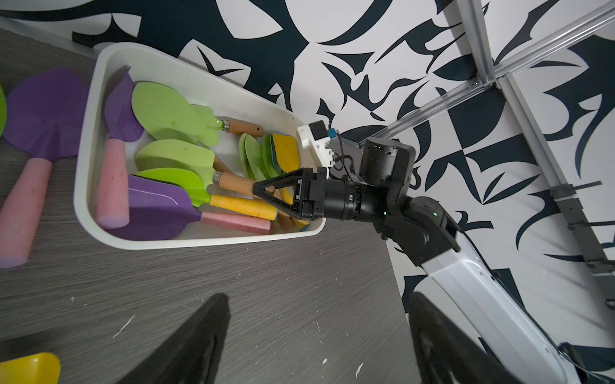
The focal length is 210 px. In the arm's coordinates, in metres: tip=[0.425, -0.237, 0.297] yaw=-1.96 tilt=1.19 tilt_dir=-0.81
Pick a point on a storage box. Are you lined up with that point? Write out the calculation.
Storage box: pixel (199, 241)
Going straight down, the gripper lands at: (154, 318)
Gap right in the picture ≈ 0.006 m
Gap up in the picture ≈ 0.073 m
Picture right, in the arm's axes = (cos(yaw), sin(yaw)) = (cos(-1.96), sin(-1.96)) = (-0.379, -0.925)
Picture up, in the arm's axes = (-sin(yaw), cos(yaw)) = (0.925, -0.379)
Move = gap right × picture right + gap up × picture up = 0.006 × (-0.379, -0.925) + 0.073 × (0.925, -0.379) = (0.065, -0.033) m
New position = tip + move = (0.425, -0.237) + (0.065, -0.033) = (0.490, -0.270) m
Length of the move = √(0.065² + (-0.033)²) = 0.073 m
Lined up (within 0.02 m)? 0.073 ≥ 0.02, so no
